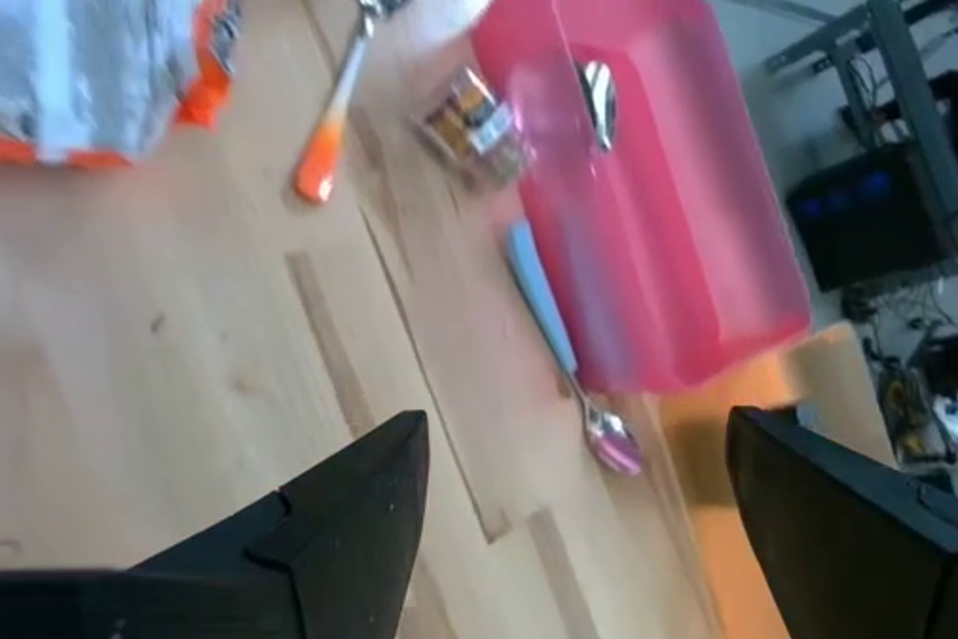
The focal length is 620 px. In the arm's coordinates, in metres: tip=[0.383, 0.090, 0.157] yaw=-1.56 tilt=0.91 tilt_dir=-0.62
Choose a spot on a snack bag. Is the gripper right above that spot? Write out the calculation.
Snack bag: at (67, 76)
Where the gripper would land: (294, 497)
Offset right in the image ≈ -0.097 m
Offset up in the image ≈ 0.120 m
Image right, in the arm's axes = (cos(yaw), sin(yaw)) = (cos(-1.56), sin(-1.56)) = (0.011, -1.000)
Image up, in the arm's axes = (-sin(yaw), cos(yaw)) = (1.000, 0.011)
Move = offset right × image right + offset up × image up = -0.097 × (0.011, -1.000) + 0.120 × (1.000, 0.011) = (0.119, 0.098) m
Goal = tip + move = (0.383, 0.090) + (0.119, 0.098) = (0.502, 0.188) m
Distance to move = √(0.119² + 0.098²) = 0.154 m
Lined up (within 0.02 m)? 0.154 ≥ 0.02, so no
